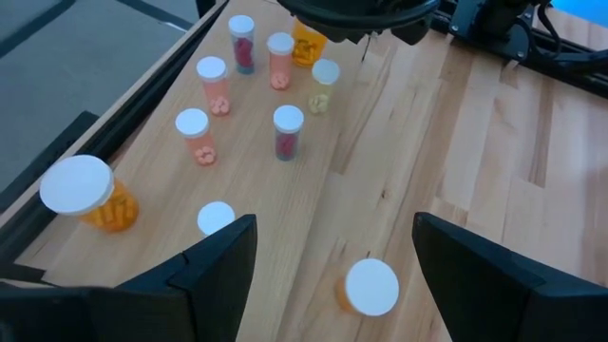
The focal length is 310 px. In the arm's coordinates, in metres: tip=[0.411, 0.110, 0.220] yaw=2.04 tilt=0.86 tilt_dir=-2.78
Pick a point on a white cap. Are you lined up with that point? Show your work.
White cap: pixel (77, 183)
Where the gripper would land, going straight down: (290, 302)
Error right in the image ~ -0.163 m
Error up in the image ~ 0.063 m
Image right, in the arm's axes = (cos(yaw), sin(yaw)) = (cos(2.04), sin(2.04)) = (-0.452, 0.892)
Image up, in the arm's axes = (-sin(yaw), cos(yaw)) = (-0.892, -0.452)
Move = error right * image right + error up * image up = -0.163 * (-0.452, 0.892) + 0.063 * (-0.892, -0.452) = (0.017, -0.174) m
Target = tip + move = (0.411, 0.110) + (0.017, -0.174) = (0.428, -0.064) m
Length of the move = sqrt(0.017**2 + (-0.174)**2) = 0.175 m
Lined up (within 0.02 m)? 0.175 >= 0.02, so no
